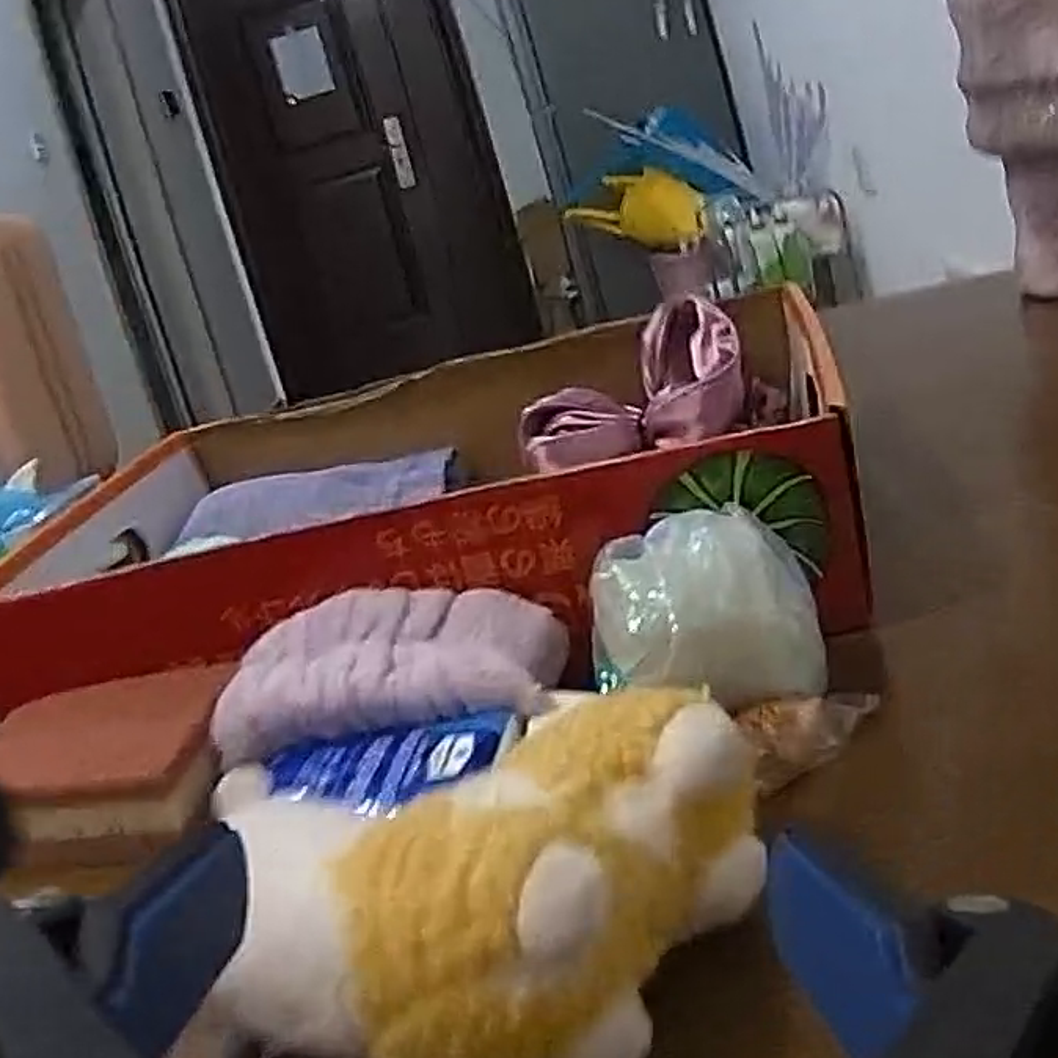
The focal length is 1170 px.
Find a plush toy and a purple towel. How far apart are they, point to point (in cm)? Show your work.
Plush toy: pixel (493, 931), depth ≈ 19.4 cm
Purple towel: pixel (393, 653), depth ≈ 34.0 cm
Difference across the image ≈ 4.9 cm
Depth difference = 34.0 − 19.4 = 14.6 cm
Straight-line distance = √(difference across the image² + depth difference²) = √(4.9² + 14.6²) = 15.4 cm
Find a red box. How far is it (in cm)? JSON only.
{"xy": [449, 551], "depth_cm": 36.4}
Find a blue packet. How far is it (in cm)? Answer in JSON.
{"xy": [393, 755], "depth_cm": 30.9}
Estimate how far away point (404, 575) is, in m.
0.370
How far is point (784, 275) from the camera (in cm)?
207.2
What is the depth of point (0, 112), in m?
2.971
